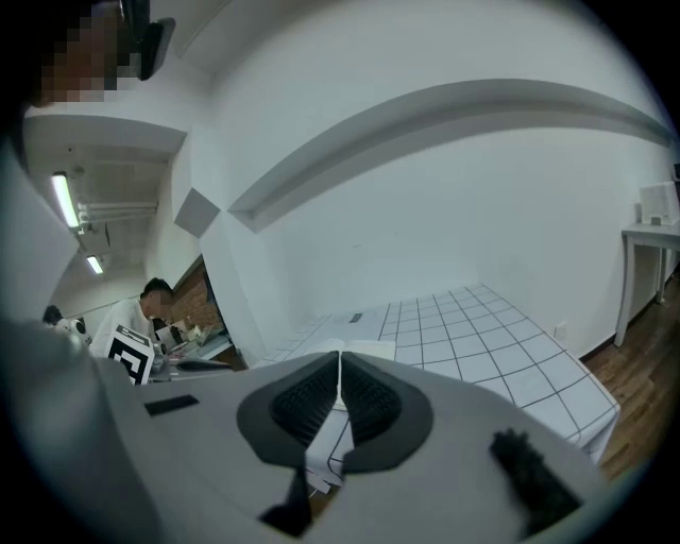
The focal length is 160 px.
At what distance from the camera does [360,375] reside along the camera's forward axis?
77 mm

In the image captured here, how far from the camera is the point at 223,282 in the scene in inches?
31.92

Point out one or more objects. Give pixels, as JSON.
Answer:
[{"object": "notebook", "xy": [360, 349]}]

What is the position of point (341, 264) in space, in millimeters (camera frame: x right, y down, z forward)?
(-1, -29, 721)

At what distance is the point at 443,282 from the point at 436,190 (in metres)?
0.35

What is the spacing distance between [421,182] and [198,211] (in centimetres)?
113.9

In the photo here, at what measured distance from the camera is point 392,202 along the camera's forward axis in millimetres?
588

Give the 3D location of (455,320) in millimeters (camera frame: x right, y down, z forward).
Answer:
(307, 135, 373)

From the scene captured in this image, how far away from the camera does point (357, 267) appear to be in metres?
0.70

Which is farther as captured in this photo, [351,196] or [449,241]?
[351,196]

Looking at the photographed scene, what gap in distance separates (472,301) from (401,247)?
32.2cm

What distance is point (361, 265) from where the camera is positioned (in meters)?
0.69

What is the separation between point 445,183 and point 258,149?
0.81 meters

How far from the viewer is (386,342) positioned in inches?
15.40

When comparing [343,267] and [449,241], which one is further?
[343,267]

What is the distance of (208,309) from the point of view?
53.00 inches

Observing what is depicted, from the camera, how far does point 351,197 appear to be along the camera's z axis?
2.108 ft

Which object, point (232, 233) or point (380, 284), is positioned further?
point (232, 233)
